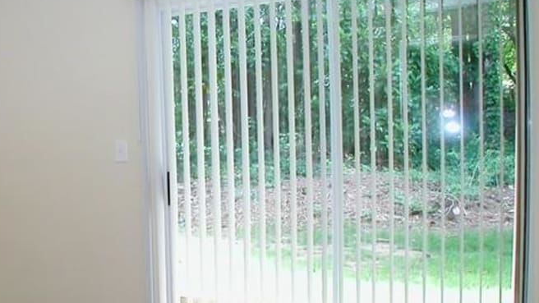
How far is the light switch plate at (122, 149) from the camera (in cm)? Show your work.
Opposite edges: (121, 139), (121, 162)
Real size ≈ 13.9 cm
Size in the image = 162 - 139 = 23 px
Focal length ≈ 590 px
Depth = focal length * real size / size in the image = 590 * 13.9 / 23 = 356.6 cm
